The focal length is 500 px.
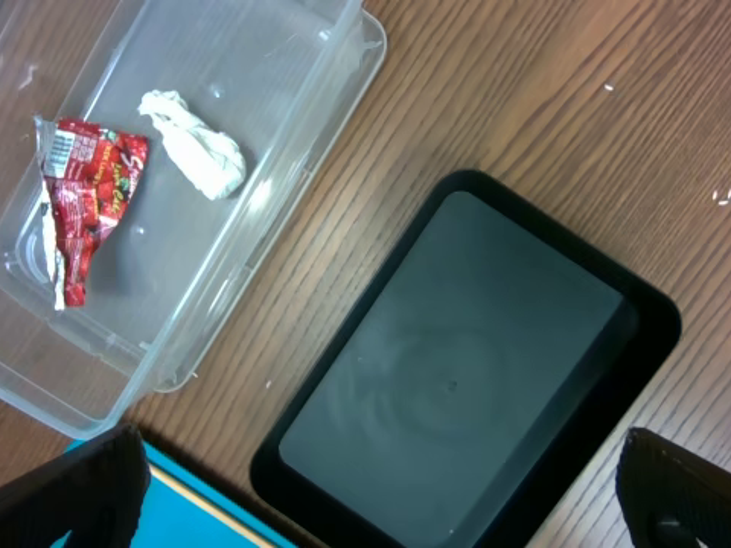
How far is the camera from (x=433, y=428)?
369mm

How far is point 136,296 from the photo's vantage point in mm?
388

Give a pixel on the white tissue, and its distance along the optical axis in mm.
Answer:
(195, 140), 334 mm

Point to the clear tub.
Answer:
(277,168)

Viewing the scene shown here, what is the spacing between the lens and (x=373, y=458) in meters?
0.375

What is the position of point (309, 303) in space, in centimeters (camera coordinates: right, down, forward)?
(-4.2, 2.2, 37.5)

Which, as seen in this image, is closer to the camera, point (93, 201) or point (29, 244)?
point (93, 201)

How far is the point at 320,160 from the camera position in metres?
0.365

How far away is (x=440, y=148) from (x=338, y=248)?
10.5cm

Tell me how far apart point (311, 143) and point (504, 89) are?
0.144 metres

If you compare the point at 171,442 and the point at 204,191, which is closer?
the point at 204,191

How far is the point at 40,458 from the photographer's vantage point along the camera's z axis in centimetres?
40.9

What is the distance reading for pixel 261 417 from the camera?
1.265ft

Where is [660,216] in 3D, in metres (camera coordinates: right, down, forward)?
(0.209, -0.041, 0.343)

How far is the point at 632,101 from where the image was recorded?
13.38 inches

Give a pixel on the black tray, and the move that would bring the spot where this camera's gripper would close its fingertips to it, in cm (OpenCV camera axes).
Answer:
(468,343), offset (7.3, 1.6, 26.7)

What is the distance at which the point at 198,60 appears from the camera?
372 millimetres

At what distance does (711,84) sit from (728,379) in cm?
21.0

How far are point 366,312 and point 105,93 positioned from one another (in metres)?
0.261

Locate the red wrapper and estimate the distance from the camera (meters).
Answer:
(89, 192), 0.355 meters
